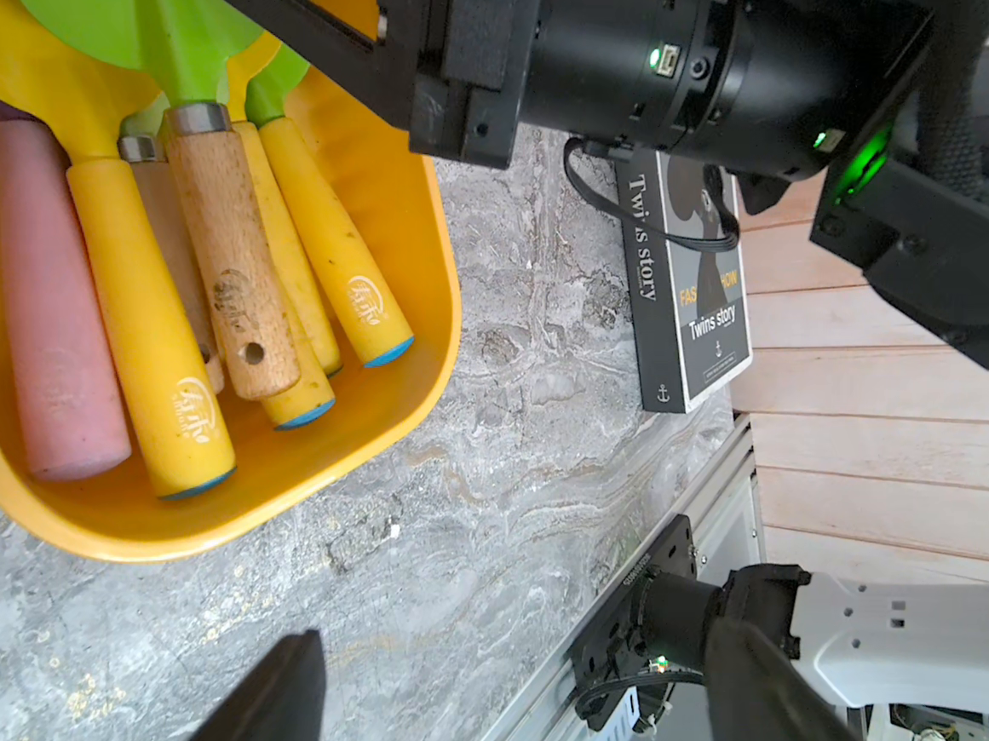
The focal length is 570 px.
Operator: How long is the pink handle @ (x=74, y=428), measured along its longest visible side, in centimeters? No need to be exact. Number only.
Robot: 10
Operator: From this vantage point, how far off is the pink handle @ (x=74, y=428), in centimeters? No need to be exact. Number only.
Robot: 16
